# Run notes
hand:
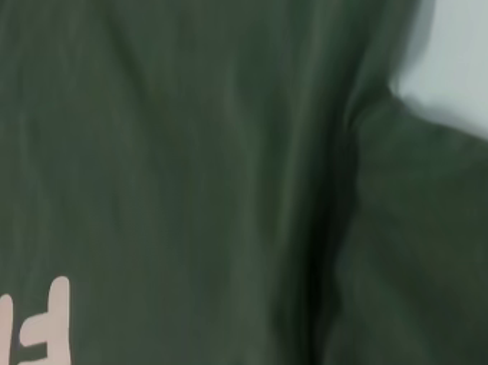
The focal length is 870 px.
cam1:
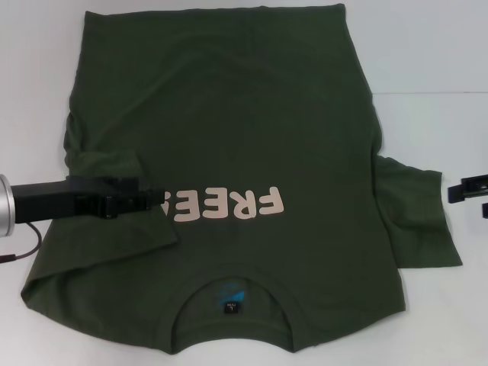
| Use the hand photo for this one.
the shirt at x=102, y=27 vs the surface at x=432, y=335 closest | The surface at x=432, y=335. |
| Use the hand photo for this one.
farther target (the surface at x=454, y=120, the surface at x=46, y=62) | The surface at x=46, y=62. |
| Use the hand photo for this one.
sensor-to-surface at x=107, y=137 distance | 16 inches. |
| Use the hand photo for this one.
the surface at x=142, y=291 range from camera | 14 inches. |
